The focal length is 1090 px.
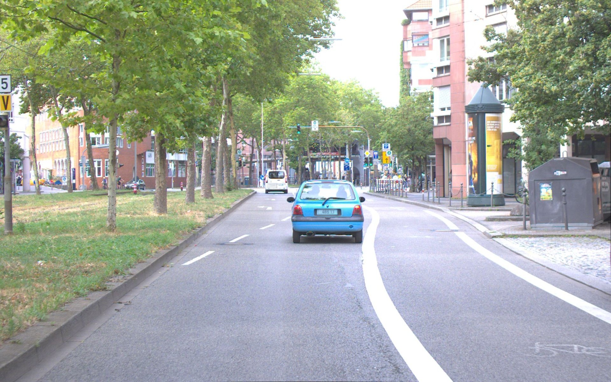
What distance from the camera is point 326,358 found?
9.05 meters

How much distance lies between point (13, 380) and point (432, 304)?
6.36 m

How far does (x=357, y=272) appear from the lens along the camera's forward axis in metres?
16.9

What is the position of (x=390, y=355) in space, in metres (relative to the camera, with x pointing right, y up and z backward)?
(0.73, -1.41, -9.21)

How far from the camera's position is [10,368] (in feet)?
25.0

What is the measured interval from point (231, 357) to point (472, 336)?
2.41 metres

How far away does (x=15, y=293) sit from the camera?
448 inches

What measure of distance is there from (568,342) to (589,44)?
19649mm

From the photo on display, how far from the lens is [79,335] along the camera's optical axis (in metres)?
9.99

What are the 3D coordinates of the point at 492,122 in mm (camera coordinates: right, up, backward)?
(8060, 2750, -46432)

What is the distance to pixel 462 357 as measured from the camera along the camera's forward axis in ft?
29.9

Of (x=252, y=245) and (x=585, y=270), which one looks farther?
(x=252, y=245)

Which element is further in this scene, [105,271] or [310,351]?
[105,271]

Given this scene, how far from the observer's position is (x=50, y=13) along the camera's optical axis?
2015cm

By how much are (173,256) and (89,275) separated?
4732 millimetres

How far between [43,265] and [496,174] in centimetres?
3355

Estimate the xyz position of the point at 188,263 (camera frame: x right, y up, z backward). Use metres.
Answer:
(-1.95, -1.28, -18.41)

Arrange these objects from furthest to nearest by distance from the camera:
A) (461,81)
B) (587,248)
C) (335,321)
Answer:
(461,81) > (587,248) > (335,321)

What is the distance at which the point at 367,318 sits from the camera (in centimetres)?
1146

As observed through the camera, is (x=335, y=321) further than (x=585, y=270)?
No

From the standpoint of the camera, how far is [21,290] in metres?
11.8

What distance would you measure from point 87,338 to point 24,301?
53.5 inches

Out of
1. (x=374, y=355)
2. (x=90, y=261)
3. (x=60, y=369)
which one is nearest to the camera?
(x=60, y=369)
